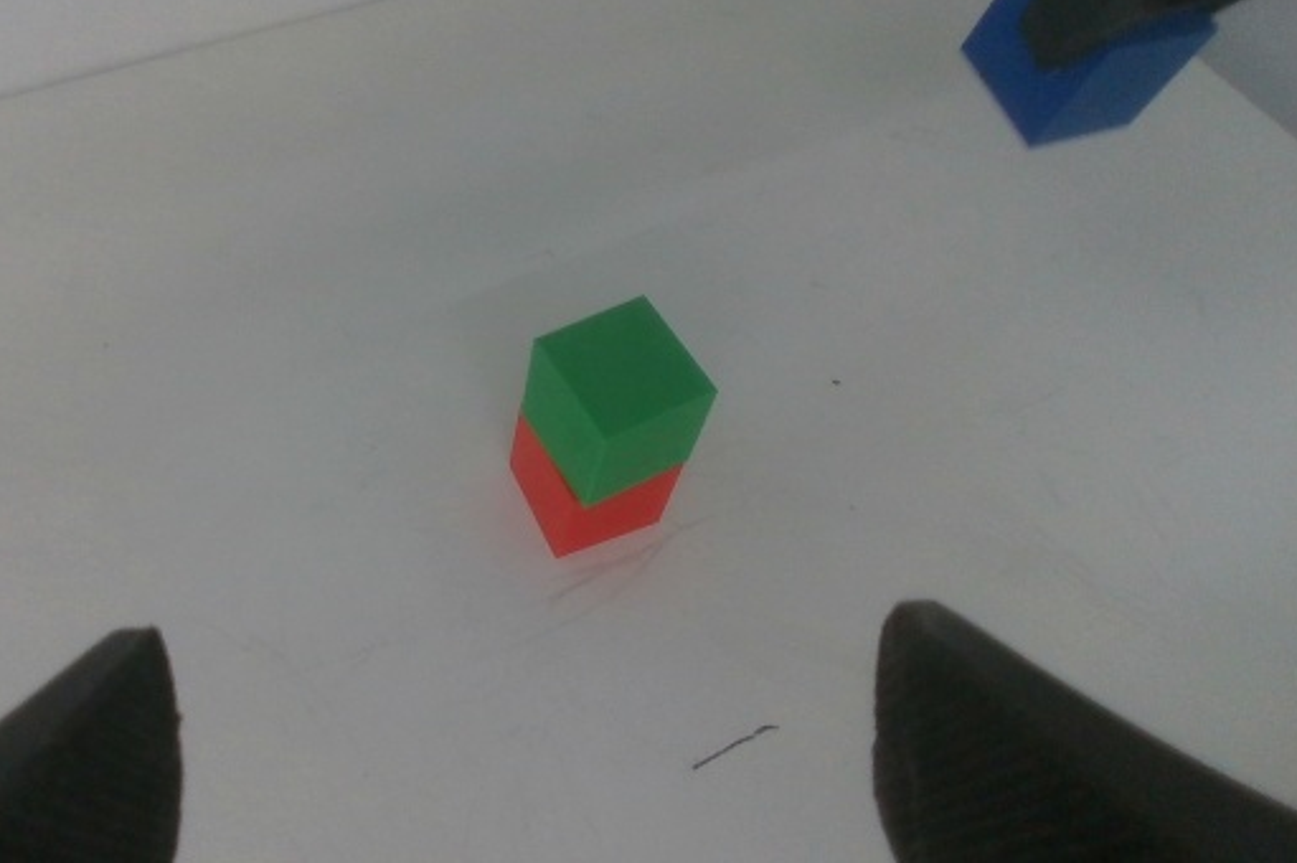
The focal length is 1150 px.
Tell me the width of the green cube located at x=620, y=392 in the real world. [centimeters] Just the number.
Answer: 6.5
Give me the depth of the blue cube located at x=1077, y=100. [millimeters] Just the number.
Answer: 379
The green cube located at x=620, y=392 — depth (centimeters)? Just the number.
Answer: 40.3
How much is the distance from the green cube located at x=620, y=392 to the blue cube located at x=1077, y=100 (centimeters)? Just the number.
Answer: 17.7
